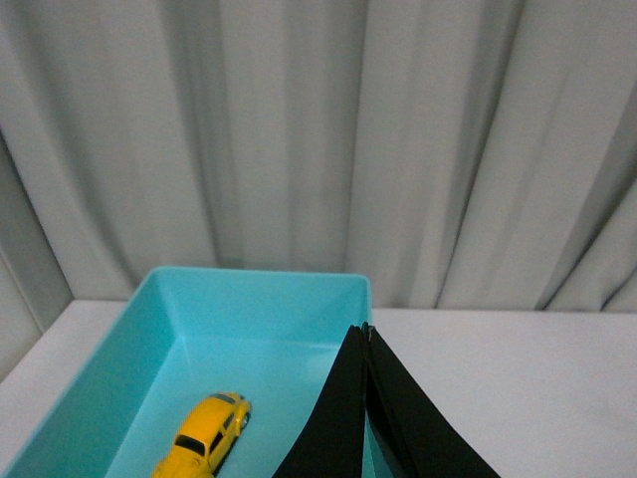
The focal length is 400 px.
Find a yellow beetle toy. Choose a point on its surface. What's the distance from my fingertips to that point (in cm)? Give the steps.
Where the fingertips would meet: pixel (353, 328), depth ≈ 10.2 cm
Yellow beetle toy: pixel (206, 438), depth ≈ 33.4 cm
Forward = object depth - fingertip depth = 33.4 - 10.2 = 23.2 cm
Right of the fingertips ≈ -10.3 cm
Down from the fingertips ≈ 14.3 cm
Total distance = √(forward² + right² + down²) = √(23.2² + (-10.3)² + 14.3²) = 29.1 cm
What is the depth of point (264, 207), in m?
0.447
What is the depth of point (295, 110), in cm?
38.3
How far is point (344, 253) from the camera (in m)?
0.487
